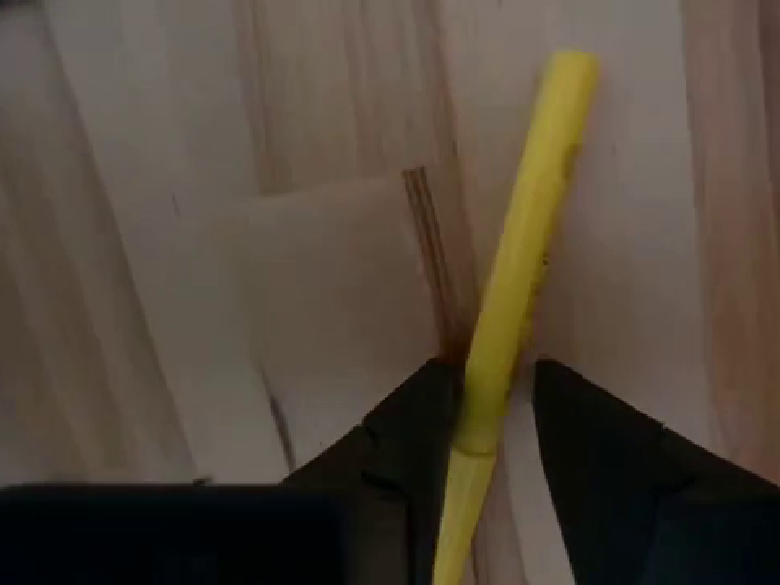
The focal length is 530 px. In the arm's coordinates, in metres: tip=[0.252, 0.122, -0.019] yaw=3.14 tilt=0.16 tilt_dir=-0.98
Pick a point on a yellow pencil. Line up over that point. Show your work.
Yellow pencil: at (519, 259)
Where the gripper would land: (503, 388)
Error right in the picture ≈ 0.002 m
Error up in the picture ≈ 0.029 m
Picture right, in the arm's axes = (cos(yaw), sin(yaw)) = (cos(3.14), sin(3.14)) = (-1.000, 0.002)
Picture up, in the arm's axes = (-sin(yaw), cos(yaw)) = (-0.002, -1.000)
Move = error right × picture right + error up × picture up = 0.002 × (-1.000, 0.002) + 0.029 × (-0.002, -1.000) = (-0.002, -0.029) m
Goal = tip + move = (0.252, 0.122) + (-0.002, -0.029) = (0.250, 0.093) m
Length of the move = √((-0.002)² + (-0.029)²) = 0.029 m
Already lined up (within 0.02 m)? 0.029 ≥ 0.02, so no
